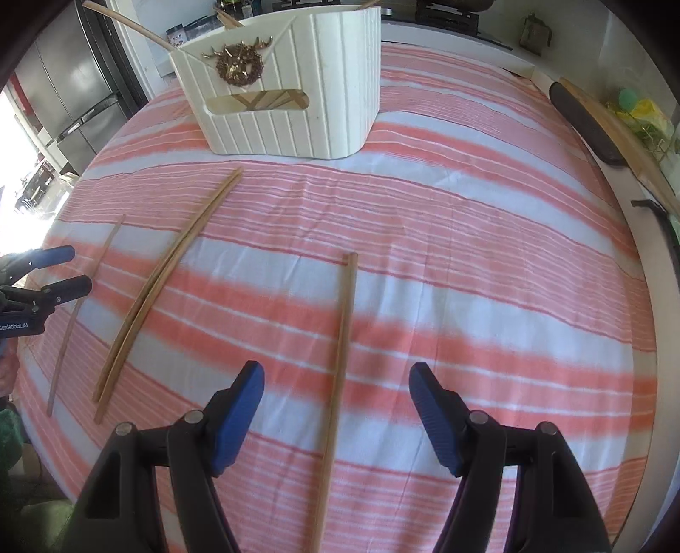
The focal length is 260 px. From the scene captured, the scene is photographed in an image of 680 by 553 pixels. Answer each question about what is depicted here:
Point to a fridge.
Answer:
(72,85)

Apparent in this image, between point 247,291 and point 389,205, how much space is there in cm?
11.2

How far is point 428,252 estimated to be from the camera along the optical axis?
0.157 m

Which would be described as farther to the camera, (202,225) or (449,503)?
(202,225)

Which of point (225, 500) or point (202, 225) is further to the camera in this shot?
point (202, 225)

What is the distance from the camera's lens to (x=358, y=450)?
0.117 m

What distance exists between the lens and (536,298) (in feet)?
0.455

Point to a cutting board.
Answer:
(612,123)

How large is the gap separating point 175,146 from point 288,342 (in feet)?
0.915

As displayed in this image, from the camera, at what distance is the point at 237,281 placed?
0.158 m

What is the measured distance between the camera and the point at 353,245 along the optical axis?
16.3 centimetres

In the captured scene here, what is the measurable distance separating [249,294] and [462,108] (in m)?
0.308

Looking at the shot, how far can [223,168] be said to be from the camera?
0.203 meters

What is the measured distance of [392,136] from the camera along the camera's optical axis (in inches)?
7.98

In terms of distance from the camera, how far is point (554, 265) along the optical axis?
0.482 feet

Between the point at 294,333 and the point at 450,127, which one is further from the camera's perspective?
the point at 450,127

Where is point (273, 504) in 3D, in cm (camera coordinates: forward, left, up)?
(10.5, 3.4, -11.5)

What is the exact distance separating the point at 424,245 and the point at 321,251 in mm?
66

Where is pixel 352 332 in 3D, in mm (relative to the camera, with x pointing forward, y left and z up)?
(142, -9, -21)
